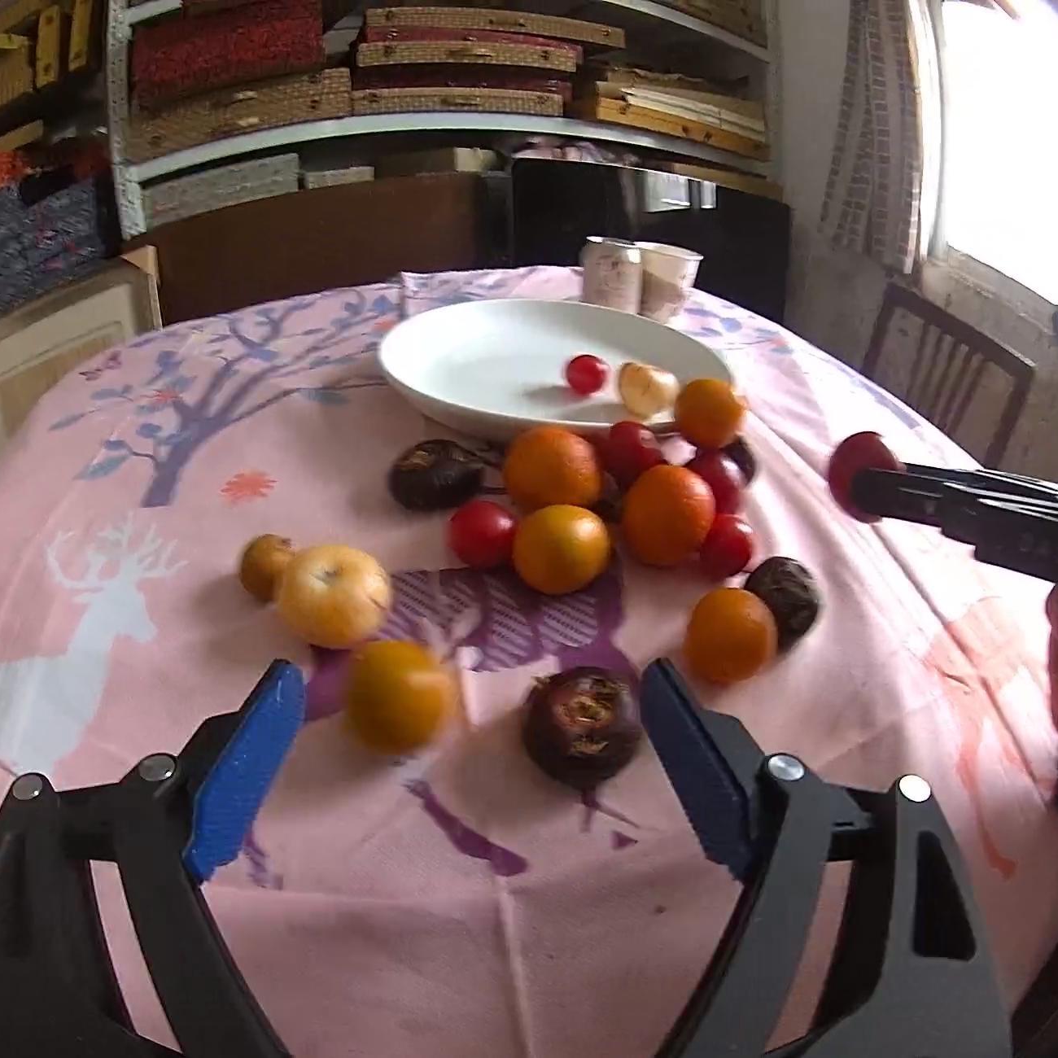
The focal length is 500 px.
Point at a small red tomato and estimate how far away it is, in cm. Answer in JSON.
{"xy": [480, 531], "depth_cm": 20.7}
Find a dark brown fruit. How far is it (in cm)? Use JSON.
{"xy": [580, 714], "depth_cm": 14.3}
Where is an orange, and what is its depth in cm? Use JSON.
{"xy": [671, 501], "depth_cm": 19.6}
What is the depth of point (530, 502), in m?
0.22
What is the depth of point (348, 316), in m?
0.50
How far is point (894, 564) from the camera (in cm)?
21.0
